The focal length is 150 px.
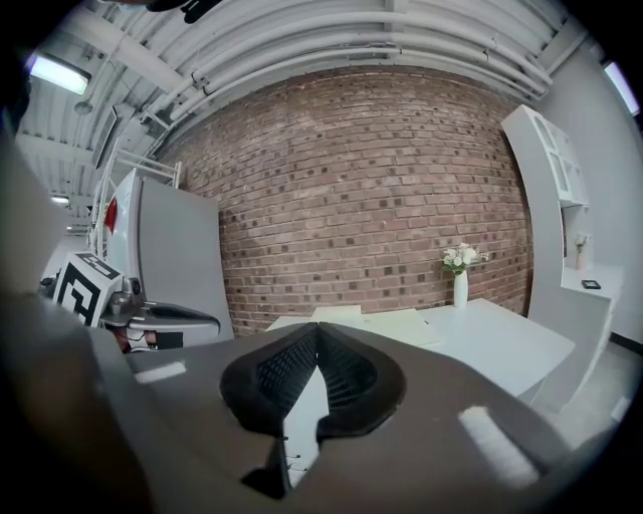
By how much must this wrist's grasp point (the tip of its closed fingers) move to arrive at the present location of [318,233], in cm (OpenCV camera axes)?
(-0.4, -15.8, 70.9)

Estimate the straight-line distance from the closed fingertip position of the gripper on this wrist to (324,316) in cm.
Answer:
69.1

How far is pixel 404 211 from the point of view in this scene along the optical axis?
72.8 centimetres

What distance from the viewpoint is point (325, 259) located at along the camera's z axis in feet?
2.674

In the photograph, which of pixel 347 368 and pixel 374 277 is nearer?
pixel 347 368

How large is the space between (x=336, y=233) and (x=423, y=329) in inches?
24.30

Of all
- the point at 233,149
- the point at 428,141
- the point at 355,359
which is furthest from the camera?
the point at 233,149

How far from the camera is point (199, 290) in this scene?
0.674 m

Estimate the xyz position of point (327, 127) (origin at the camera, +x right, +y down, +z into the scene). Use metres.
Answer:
(0.037, -0.767, 0.777)

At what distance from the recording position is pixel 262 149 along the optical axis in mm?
856

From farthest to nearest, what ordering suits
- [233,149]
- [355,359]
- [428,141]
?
[233,149], [428,141], [355,359]

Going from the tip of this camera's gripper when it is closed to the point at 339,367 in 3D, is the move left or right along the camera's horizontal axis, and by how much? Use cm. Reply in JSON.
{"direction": "right", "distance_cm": 1.7}

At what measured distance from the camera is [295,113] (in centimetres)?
80.7

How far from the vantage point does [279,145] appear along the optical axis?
0.834 meters

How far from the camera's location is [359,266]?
784 millimetres

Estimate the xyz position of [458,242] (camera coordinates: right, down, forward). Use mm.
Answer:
(768, -58, 675)

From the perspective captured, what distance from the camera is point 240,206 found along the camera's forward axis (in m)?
0.899

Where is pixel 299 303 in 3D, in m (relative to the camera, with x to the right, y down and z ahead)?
(-0.123, 0.297, 0.853)

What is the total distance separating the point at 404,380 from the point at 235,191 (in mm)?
1150

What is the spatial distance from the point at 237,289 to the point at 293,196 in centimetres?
70.9

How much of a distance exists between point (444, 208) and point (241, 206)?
1.216 meters

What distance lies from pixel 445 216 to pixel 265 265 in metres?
1.073

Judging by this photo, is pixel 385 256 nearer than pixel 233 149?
Yes

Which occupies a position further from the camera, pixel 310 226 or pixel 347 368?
pixel 310 226

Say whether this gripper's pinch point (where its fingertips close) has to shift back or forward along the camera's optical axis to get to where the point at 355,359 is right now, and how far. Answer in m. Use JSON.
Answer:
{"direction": "back", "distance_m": 0.042}

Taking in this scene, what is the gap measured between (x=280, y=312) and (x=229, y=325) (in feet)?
1.229

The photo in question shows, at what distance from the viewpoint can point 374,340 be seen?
77mm
